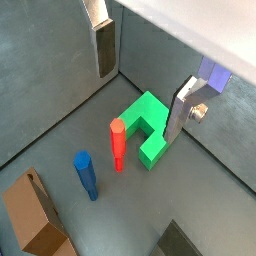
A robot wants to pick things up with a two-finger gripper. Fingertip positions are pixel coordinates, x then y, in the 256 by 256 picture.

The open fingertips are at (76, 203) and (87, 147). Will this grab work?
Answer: Yes

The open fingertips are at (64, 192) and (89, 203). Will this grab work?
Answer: No

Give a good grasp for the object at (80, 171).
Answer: [[71, 182], [100, 165]]

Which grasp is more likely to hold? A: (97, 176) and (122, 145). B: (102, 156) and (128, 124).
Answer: B

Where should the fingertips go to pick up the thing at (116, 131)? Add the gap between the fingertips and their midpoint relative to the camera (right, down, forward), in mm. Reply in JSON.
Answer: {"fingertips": [[104, 142], [131, 140]], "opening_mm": 44, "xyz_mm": [-11, 15, 253]}

